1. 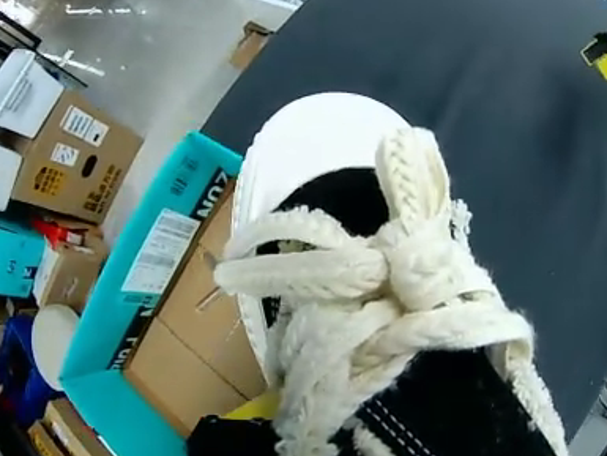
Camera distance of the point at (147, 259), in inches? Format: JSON {"estimate_in": 13.9}
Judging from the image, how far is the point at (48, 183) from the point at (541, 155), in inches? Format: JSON {"estimate_in": 61.3}
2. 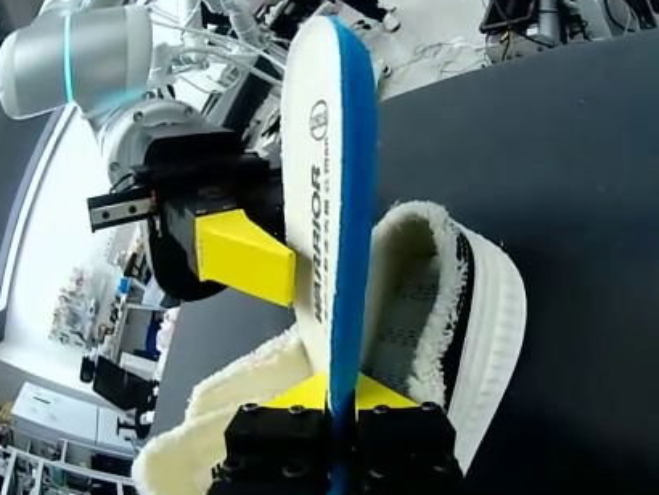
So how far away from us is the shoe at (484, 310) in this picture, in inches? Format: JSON {"estimate_in": 4.5}
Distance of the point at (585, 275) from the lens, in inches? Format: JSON {"estimate_in": 4.3}
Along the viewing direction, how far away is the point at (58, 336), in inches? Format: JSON {"estimate_in": 129.2}
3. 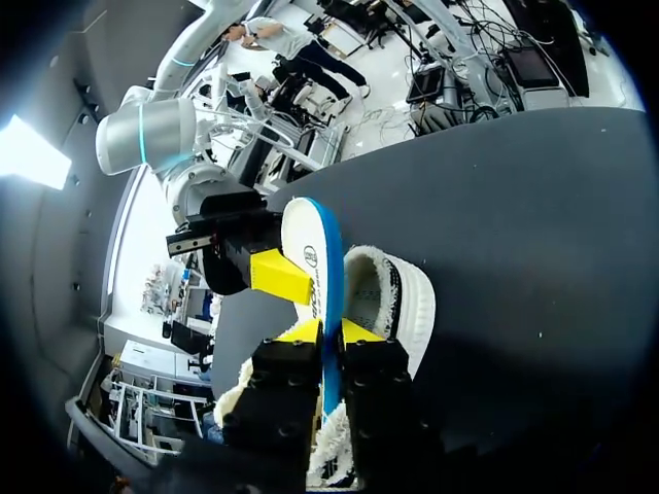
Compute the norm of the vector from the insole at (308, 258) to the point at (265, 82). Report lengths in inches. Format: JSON {"estimate_in": 182.3}
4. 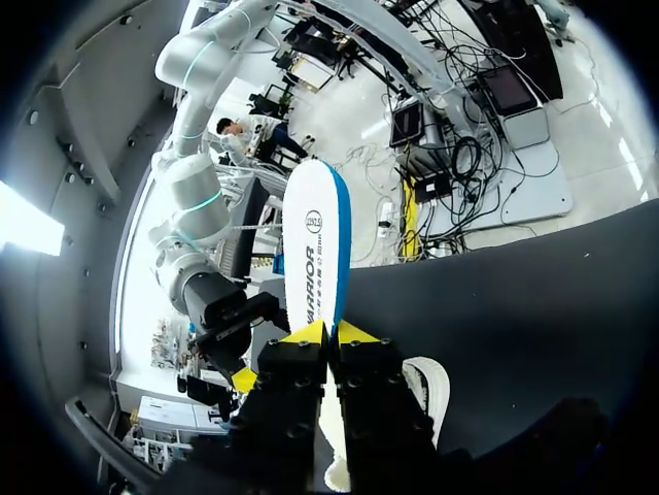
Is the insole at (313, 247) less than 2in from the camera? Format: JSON {"estimate": false}
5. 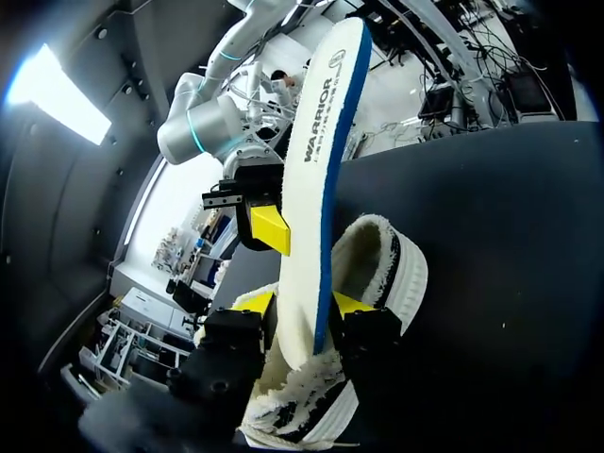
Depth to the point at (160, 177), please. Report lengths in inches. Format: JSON {"estimate_in": 140.1}
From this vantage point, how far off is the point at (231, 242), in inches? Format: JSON {"estimate_in": 59.6}
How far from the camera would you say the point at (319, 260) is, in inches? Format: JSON {"estimate_in": 3.6}
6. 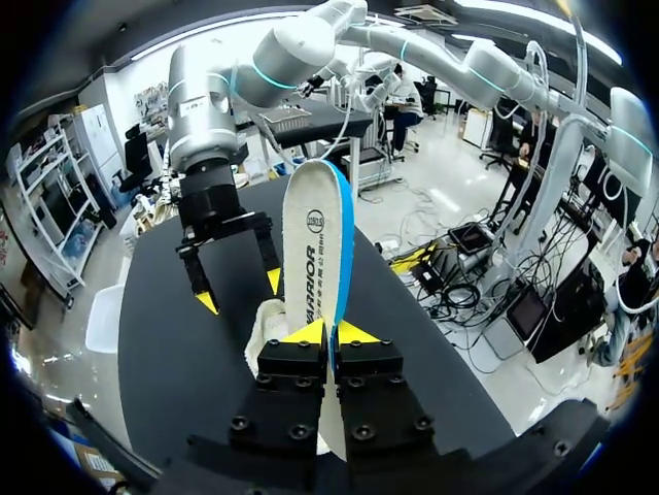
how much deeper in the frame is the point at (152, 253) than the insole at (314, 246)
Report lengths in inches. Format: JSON {"estimate_in": 15.1}
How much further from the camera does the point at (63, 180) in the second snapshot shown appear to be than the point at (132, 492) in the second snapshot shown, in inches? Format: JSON {"estimate_in": 40.2}
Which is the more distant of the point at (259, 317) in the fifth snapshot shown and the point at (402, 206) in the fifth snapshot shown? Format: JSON {"estimate": "point at (402, 206) in the fifth snapshot shown"}
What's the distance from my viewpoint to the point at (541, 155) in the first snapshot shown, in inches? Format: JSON {"estimate_in": 14.3}
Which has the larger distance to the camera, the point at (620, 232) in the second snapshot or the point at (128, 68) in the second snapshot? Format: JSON {"estimate": "point at (128, 68) in the second snapshot"}
